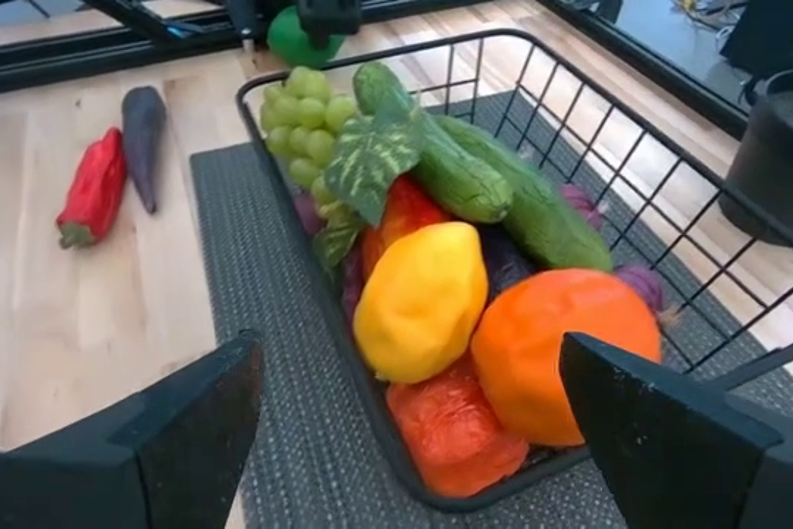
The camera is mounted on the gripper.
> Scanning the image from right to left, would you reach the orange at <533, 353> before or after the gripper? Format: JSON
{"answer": "before"}
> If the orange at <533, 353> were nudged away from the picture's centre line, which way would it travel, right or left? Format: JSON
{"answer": "right"}
